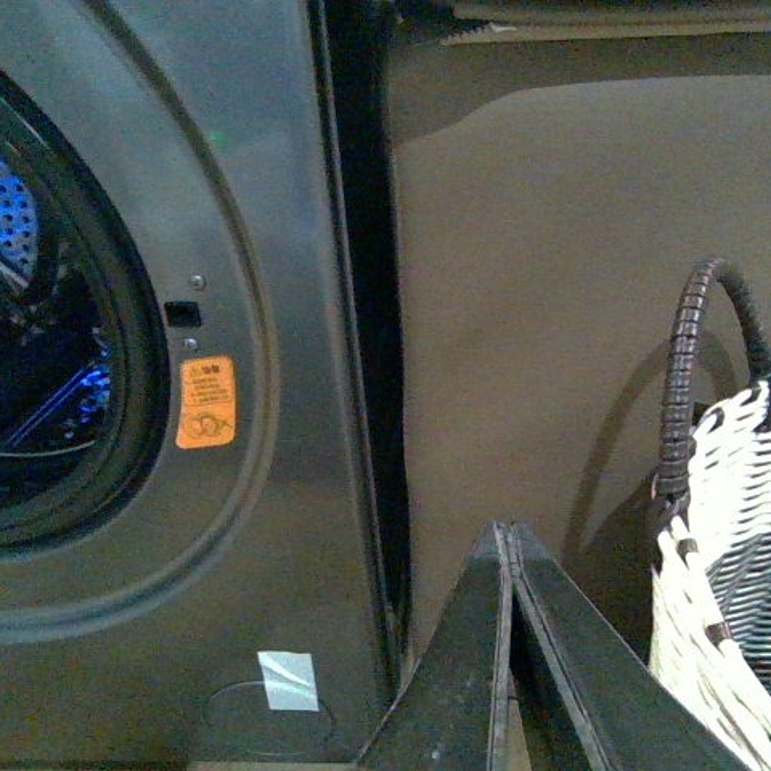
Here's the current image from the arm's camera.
What's the actual width across the yellow sticker? [centimeters]
It measures about 3.4 centimeters.
The yellow sticker is how far from the camera? [centimeters]
The camera is 37.7 centimeters from the yellow sticker.
